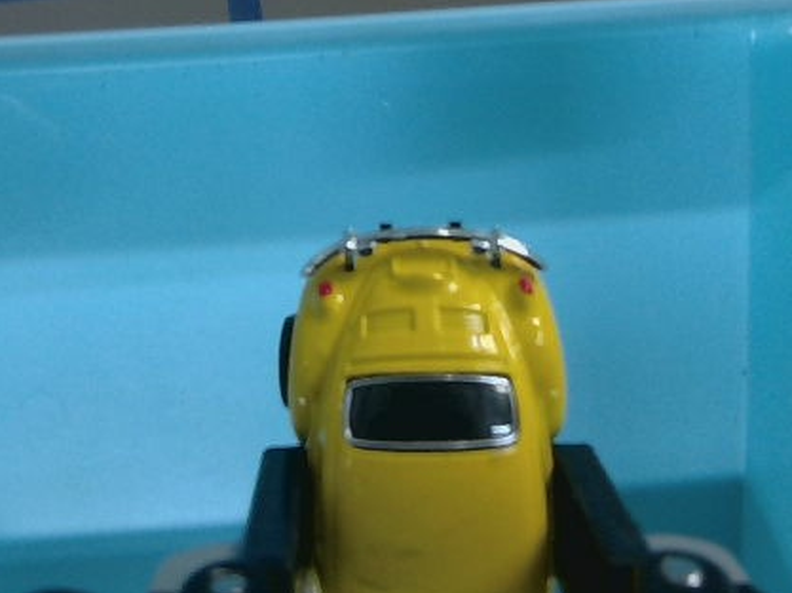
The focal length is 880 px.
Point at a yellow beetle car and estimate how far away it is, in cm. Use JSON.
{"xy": [422, 358], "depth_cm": 13.1}
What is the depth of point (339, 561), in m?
0.13
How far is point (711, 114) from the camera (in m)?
0.28
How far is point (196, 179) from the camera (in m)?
0.28
